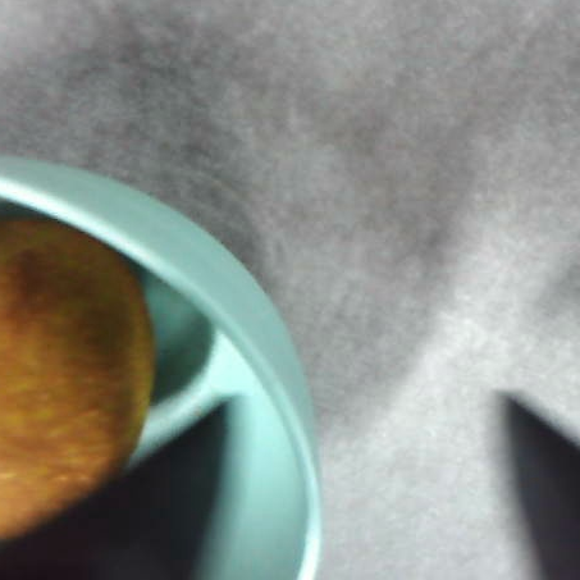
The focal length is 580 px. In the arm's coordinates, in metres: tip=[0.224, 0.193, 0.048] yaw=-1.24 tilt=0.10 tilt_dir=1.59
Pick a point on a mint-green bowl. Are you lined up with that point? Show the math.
Mint-green bowl: at (256, 544)
Spot straight below the gripper: (379, 350)
Offset right in the image ~ -0.022 m
Offset up in the image ~ -0.026 m
Image right, in the arm's axes = (cos(yaw), sin(yaw)) = (cos(-1.24), sin(-1.24)) = (0.325, -0.946)
Image up, in the arm's axes = (-sin(yaw), cos(yaw)) = (0.946, 0.325)
Move = offset right * image right + offset up * image up = -0.022 * (0.325, -0.946) + (-0.026) * (0.946, 0.325) = (-0.032, 0.012) m
New position = tip + move = (0.224, 0.193) + (-0.032, 0.012) = (0.192, 0.205) m
Length of the move = sqrt((-0.032)**2 + 0.012**2) = 0.034 m
Lined up (within 0.02 m)? 0.034 >= 0.02, so no
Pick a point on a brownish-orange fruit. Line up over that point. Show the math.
Brownish-orange fruit: at (49, 330)
Spot straight below the gripper: (379, 350)
Offset right in the image ~ -0.058 m
Offset up in the image ~ 0.023 m
Image right, in the arm's axes = (cos(yaw), sin(yaw)) = (cos(-1.24), sin(-1.24)) = (0.325, -0.946)
Image up, in the arm's axes = (-sin(yaw), cos(yaw)) = (0.946, 0.325)
Move = offset right * image right + offset up * image up = -0.058 * (0.325, -0.946) + 0.023 * (0.946, 0.325) = (0.003, 0.062) m
New position = tip + move = (0.224, 0.193) + (0.003, 0.062) = (0.227, 0.255) m
Length of the move = sqrt(0.003**2 + 0.062**2) = 0.062 m
Lined up already (within 0.02 m)? 0.062 >= 0.02, so no
